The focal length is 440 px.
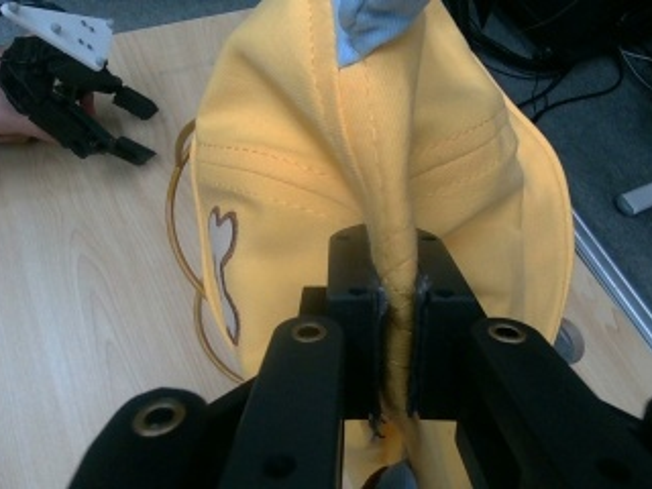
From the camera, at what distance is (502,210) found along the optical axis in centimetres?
14.2

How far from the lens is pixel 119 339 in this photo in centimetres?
38.5

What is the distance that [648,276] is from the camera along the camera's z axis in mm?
1235

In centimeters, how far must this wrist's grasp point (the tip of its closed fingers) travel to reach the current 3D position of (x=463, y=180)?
4.1

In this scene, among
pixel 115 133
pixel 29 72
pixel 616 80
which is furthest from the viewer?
pixel 616 80

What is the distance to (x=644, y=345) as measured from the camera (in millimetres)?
450

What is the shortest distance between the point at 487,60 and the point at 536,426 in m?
1.736

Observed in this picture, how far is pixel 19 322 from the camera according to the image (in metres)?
0.381

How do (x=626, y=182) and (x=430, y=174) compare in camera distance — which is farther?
(x=626, y=182)

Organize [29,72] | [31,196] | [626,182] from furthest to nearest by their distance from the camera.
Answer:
[626,182]
[31,196]
[29,72]

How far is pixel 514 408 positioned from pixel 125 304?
0.399 metres

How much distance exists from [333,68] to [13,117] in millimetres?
409

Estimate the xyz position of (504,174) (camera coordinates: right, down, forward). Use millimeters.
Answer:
(55, -22, 135)

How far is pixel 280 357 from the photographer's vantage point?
0.067m

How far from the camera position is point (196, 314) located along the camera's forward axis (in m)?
0.401

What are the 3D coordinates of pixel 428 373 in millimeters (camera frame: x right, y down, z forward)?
(19, 24, 81)

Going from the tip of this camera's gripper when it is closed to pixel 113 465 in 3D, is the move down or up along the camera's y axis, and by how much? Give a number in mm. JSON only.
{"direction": "down", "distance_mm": 19}

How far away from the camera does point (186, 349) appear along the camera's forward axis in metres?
0.388

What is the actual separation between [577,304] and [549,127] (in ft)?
3.900

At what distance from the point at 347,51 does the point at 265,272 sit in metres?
0.072

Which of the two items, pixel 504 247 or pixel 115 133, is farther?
pixel 115 133

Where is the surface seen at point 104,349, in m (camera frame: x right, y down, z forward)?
(-0.187, 0.089, 0.380)

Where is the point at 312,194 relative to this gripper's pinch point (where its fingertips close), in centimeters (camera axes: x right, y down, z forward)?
(-1.5, -2.0, 1.2)

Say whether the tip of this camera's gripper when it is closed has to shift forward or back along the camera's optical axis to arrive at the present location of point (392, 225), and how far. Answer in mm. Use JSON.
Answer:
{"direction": "back", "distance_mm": 24}

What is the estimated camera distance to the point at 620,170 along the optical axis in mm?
1404

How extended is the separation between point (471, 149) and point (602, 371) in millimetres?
412
